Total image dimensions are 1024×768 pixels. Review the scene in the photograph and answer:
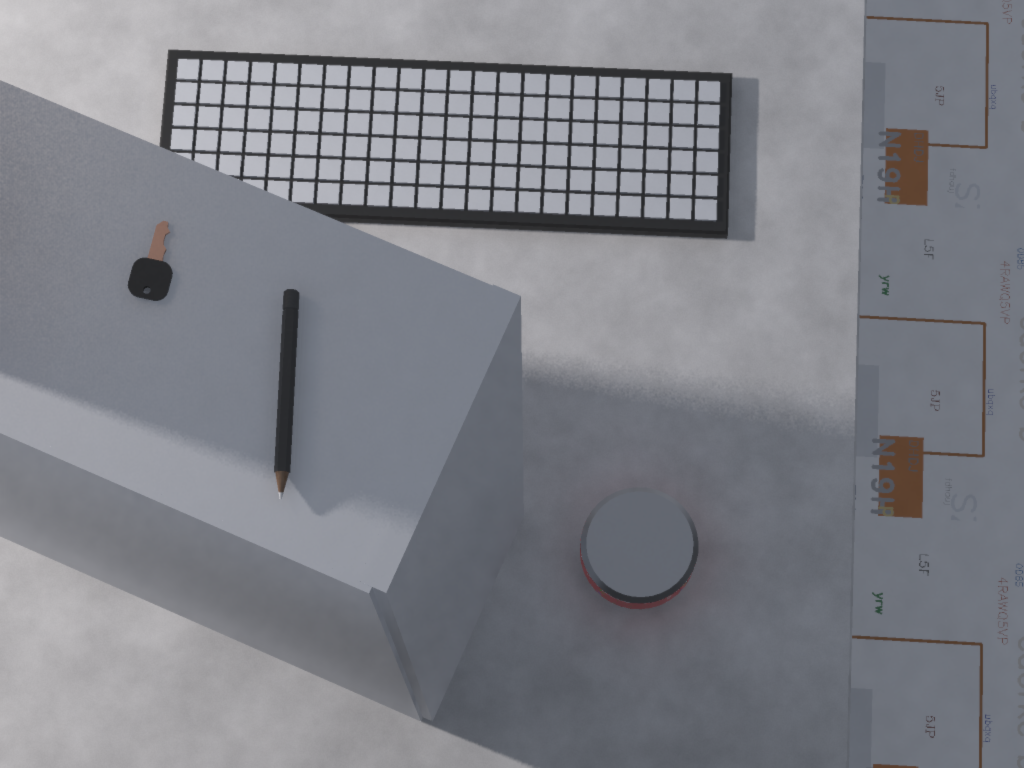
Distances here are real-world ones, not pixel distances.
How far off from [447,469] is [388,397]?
0.156 feet

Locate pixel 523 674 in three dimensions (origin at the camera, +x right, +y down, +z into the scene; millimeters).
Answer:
(8, 210, 1719)

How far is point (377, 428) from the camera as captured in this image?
1179 millimetres

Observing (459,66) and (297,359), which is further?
(459,66)

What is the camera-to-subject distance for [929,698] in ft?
7.637

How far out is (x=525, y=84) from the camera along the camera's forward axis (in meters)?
1.813

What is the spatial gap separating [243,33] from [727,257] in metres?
0.414

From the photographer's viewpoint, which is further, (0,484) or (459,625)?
(459,625)

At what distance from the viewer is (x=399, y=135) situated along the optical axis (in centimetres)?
180.5

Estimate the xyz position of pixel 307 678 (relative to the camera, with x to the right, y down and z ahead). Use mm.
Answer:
(-148, 213, 1719)

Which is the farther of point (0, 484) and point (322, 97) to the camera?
point (322, 97)

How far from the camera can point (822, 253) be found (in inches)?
70.71

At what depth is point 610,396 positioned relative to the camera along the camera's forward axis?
1.770 m

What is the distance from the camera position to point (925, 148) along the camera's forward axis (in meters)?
2.469

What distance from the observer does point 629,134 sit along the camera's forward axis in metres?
1.803

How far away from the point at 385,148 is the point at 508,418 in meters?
0.481

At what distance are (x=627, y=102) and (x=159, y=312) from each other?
692 mm
